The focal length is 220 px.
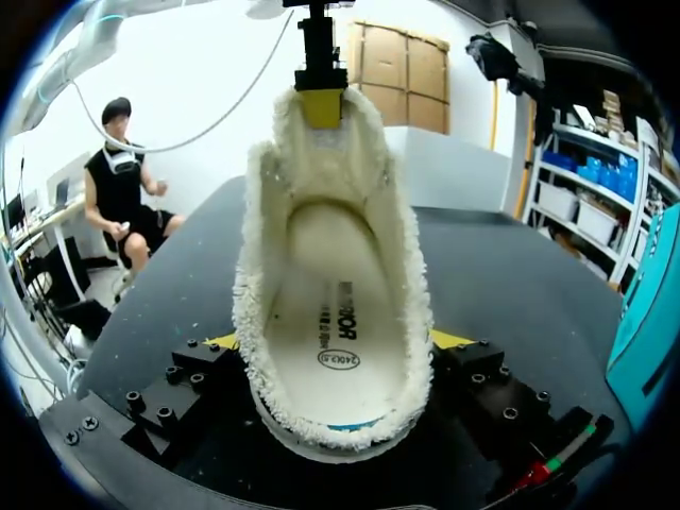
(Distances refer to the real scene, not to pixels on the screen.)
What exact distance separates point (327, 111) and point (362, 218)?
71 mm

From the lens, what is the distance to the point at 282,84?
3.800ft

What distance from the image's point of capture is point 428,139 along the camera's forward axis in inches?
13.11

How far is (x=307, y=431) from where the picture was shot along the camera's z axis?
48 millimetres

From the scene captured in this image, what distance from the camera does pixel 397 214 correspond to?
0.313 feet

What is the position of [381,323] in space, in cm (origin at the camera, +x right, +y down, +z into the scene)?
(1.9, 3.2, 9.7)

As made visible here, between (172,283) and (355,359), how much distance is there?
0.573ft

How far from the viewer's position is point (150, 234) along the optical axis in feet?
3.166

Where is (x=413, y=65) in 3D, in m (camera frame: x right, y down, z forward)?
(0.531, -1.353, 1.143)

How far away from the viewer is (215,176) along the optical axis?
4.536 feet

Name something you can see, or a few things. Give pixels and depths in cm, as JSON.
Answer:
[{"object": "tongue", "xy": [319, 159], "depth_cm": 13.1}]

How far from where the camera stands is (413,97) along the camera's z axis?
126.2 cm

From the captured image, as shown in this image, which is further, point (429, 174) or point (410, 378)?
point (429, 174)

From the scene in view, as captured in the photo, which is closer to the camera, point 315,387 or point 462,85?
point 315,387

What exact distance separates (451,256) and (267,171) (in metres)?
0.209

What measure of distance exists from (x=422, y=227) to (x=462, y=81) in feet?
6.426

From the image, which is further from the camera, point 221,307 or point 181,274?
point 181,274

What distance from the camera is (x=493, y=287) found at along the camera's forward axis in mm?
178
